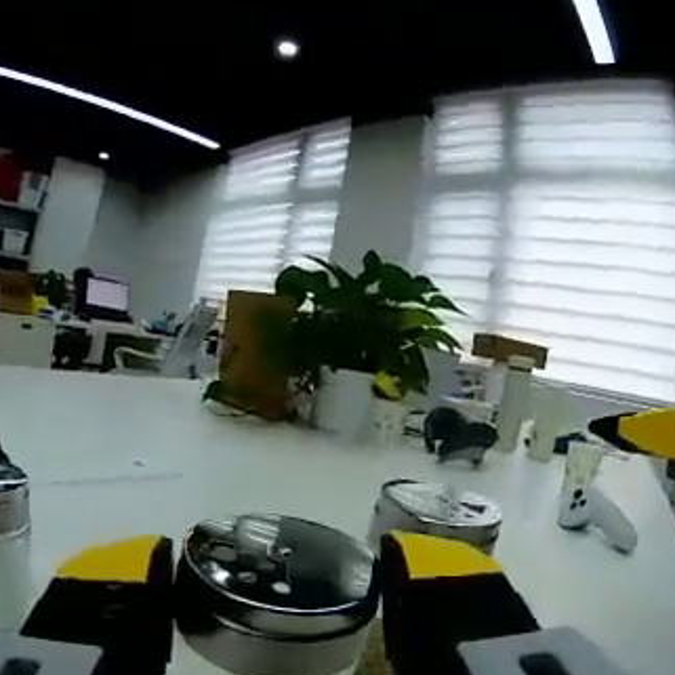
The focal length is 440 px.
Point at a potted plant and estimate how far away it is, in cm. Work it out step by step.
Position in the image: (362, 326)
Endpoints: (291, 374), (426, 278)
Size in pixels = √((426 - 291)² + (374 - 278)²) = 166 px
True size ≈ 32.1 cm
Depth = focal length · true size / size in pixels = 440 · 32.1 / 166 = 85.1 cm
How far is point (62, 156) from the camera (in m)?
4.37
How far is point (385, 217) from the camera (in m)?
2.76
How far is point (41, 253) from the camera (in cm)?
430.0
